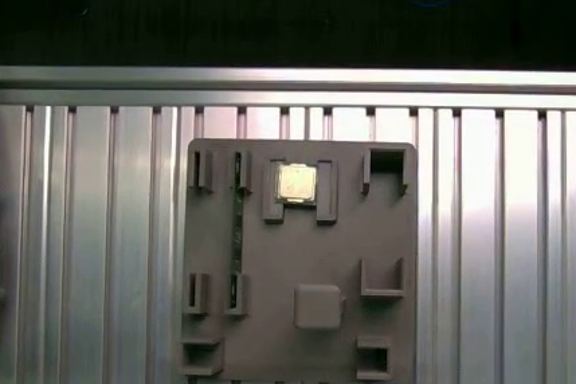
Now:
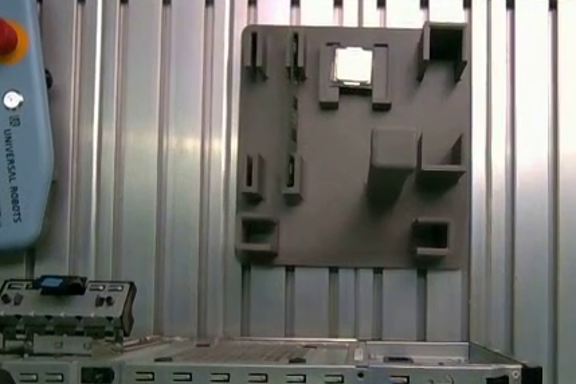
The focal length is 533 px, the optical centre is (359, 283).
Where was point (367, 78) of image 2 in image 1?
[310, 195]
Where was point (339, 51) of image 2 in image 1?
[282, 168]
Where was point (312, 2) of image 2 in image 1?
[258, 113]
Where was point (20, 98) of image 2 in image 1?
out of view
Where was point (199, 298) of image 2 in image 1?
out of view
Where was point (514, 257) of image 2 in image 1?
[460, 370]
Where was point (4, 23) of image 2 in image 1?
out of view
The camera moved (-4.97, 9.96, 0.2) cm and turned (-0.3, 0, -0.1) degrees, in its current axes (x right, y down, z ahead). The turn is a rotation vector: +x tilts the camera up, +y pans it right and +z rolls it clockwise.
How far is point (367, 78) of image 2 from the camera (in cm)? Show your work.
In image 1: (310, 195)
Lens distortion: small
Without the rotation = (310, 195) rotated by (0.3, 0, 0.1) degrees = (310, 192)
Parallax in y = 192 - 78 = 114 px
Pixels from centre = 192 - 283 = -91 px
Depth = (focal length · move down - pixels from centre · move ahead) / parallax = (533 · 9.96 - (-91) · 0.2) / 114 = (5308.68 - (-18.2)) / 114 = 5326.88 / 114 = 46.7 cm
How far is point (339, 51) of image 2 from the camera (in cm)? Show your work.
In image 1: (282, 168)
Lens distortion: small
Without the rotation = (282, 168) rotated by (0.3, 0, 0.1) degrees = (282, 165)
Parallax in y = 165 - 51 = 114 px
Pixels from centre = 165 - 283 = -118 px
Depth = (focal length · move down - pixels from centre · move ahead) / parallax = (533 · 9.96 - (-118) · 0.2) / 114 = (5308.68 - (-23.6)) / 114 = 5332.28 / 114 = 46.8 cm
